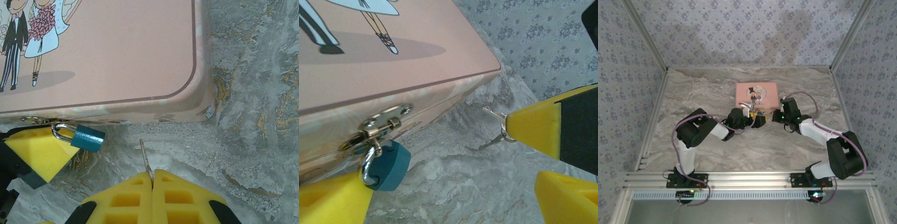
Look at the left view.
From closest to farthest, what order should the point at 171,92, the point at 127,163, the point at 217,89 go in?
the point at 171,92 < the point at 217,89 < the point at 127,163

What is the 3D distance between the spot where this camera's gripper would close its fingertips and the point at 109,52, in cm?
7.2

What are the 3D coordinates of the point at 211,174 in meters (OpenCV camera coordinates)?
(0.050, 0.050, 0.146)

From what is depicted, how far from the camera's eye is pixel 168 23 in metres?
0.086

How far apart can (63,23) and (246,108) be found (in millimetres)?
147

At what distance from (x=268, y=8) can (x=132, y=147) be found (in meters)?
0.170

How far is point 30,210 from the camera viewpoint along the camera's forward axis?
220mm

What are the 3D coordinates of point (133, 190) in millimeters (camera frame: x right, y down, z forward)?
(-6, 31, 72)

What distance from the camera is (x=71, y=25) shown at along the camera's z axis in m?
0.116

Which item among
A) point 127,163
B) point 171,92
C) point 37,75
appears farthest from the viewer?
point 127,163

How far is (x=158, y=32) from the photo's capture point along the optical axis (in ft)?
0.286

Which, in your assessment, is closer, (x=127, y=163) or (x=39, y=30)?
(x=39, y=30)

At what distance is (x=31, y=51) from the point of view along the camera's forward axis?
0.130m

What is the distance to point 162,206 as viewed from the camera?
0.060m

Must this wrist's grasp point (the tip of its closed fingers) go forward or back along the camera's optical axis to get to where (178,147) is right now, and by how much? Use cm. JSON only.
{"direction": "forward", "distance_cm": 6.7}

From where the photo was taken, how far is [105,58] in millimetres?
99

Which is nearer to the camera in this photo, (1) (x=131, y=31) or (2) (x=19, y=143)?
(1) (x=131, y=31)

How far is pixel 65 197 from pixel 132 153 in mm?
97

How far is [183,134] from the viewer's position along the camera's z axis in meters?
0.161

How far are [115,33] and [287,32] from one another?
0.135 meters

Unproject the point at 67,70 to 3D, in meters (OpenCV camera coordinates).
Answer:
(-0.050, -0.026, 0.111)

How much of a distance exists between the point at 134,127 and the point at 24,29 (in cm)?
12.1

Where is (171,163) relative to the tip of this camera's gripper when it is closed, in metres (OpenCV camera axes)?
(0.018, 0.010, 0.067)

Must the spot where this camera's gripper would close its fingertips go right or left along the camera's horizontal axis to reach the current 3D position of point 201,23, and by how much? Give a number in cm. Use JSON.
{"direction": "right", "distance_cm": 2.2}

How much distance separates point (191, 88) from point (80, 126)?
11.3 cm

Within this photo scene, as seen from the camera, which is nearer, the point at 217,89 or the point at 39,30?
the point at 39,30

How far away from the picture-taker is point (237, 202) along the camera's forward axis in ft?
0.443
